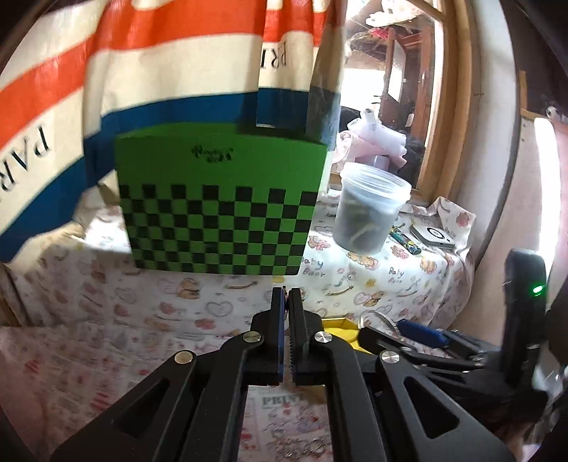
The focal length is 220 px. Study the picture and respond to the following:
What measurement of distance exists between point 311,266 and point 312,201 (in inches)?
3.71

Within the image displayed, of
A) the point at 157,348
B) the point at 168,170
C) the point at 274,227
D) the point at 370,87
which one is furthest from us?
the point at 370,87

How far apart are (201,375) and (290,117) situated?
256 millimetres

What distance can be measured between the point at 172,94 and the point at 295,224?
0.214 metres

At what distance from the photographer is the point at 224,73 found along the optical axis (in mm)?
194

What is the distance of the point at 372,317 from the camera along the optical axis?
332 mm

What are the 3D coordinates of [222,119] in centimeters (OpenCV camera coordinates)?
(-7.2, -14.1, 22.7)

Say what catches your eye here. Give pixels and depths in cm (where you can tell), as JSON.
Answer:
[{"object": "striped bag", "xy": [142, 64]}, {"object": "translucent plastic tub", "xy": [371, 209], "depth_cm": 24.3}, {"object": "green checkered box", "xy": [220, 206], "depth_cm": 16.8}]

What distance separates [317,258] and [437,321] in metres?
0.394

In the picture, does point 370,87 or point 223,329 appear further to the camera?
point 370,87

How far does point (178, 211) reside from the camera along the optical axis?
0.536 feet

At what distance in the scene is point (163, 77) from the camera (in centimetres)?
17.8

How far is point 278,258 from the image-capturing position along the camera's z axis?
8.15 inches

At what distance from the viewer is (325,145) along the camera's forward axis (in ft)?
0.511

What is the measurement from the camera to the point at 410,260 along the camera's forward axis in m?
0.282

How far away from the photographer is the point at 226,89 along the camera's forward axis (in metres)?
0.208

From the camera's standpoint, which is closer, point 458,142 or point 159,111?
point 159,111

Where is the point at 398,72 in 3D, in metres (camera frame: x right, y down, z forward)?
(0.520, -0.741, 0.663)
